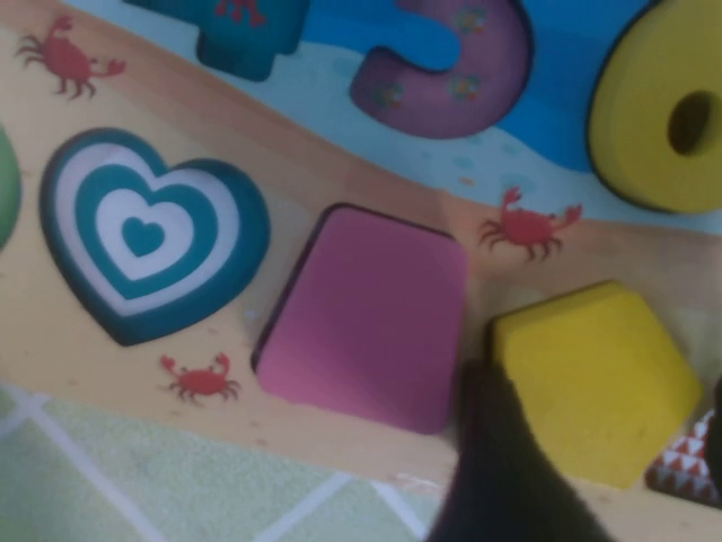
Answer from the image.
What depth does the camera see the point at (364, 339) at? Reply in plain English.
Relative to the camera, the point at (364, 339) sits at a depth of 11.3 centimetres.

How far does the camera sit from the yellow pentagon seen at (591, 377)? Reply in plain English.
In camera coordinates, the yellow pentagon seen at (591, 377) has a depth of 11.6 centimetres.

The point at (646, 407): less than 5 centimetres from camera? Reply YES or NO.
NO.

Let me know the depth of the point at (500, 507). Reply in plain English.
From where the picture was taken, the point at (500, 507) is about 7.1 centimetres away.

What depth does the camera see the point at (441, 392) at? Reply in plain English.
The estimated depth of the point at (441, 392) from the camera is 11.3 centimetres.

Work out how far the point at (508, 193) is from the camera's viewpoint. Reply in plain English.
From the lens, the point at (508, 193) is about 12.0 centimetres away.

